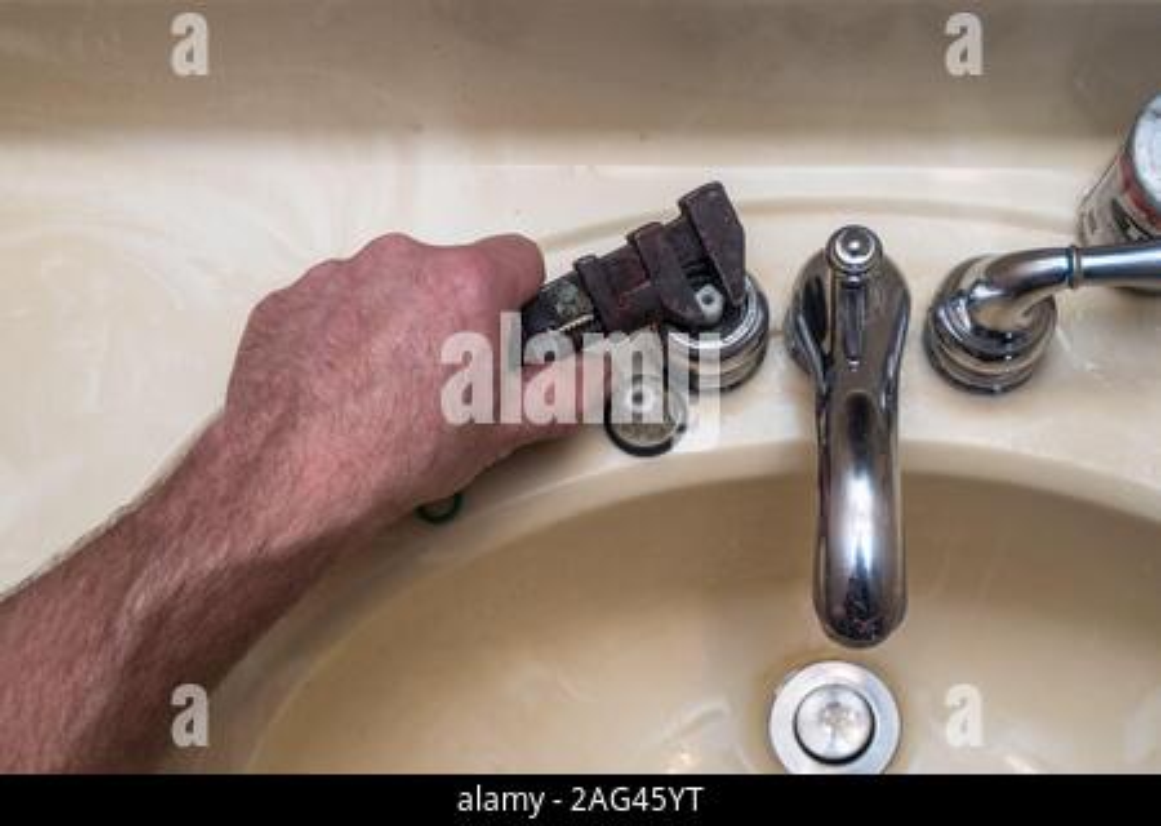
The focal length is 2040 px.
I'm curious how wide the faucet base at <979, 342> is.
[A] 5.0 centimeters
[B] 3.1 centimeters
A
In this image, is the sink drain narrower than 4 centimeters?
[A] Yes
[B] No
B
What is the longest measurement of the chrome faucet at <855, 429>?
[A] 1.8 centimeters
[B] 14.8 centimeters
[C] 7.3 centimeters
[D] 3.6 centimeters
B
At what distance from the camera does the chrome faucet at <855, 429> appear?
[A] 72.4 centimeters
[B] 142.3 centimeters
A
